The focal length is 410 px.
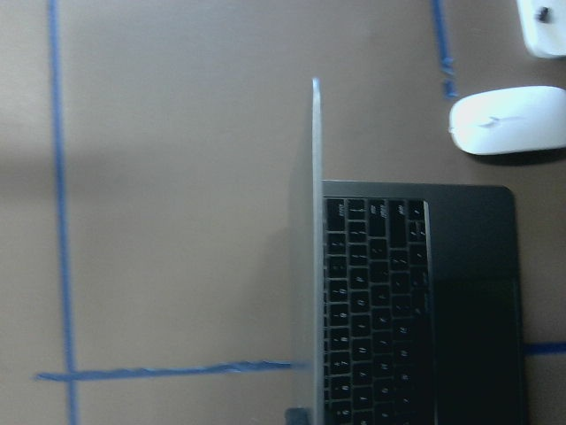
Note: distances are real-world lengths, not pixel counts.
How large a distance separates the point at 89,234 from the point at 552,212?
440 mm

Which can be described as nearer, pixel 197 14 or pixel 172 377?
pixel 172 377

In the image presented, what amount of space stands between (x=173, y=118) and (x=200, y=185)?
73mm

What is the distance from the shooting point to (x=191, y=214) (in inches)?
15.79

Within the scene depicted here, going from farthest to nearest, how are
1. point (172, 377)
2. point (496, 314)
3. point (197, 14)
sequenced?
point (197, 14) → point (172, 377) → point (496, 314)

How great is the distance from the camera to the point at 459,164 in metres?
0.387

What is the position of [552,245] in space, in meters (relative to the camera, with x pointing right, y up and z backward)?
(0.245, -0.028, -0.375)

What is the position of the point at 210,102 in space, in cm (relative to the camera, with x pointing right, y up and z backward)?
(-7.2, 11.2, -40.9)

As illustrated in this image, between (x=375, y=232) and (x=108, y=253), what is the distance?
258 mm

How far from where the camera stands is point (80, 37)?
1.382 feet

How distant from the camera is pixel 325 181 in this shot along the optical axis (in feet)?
1.270

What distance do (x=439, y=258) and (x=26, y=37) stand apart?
1.543ft

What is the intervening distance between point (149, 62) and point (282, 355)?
31.7 centimetres

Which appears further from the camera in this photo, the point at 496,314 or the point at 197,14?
the point at 197,14

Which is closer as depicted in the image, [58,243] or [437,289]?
[437,289]

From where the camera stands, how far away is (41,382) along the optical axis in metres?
0.401

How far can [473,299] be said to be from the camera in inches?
14.48

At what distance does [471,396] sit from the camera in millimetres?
361

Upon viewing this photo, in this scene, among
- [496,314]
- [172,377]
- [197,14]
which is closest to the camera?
[496,314]

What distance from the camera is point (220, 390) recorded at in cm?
38.8

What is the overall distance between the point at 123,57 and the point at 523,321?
0.459 metres

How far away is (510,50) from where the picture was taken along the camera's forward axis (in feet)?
1.285

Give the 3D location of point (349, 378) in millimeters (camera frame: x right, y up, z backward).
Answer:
(59, -145, -364)
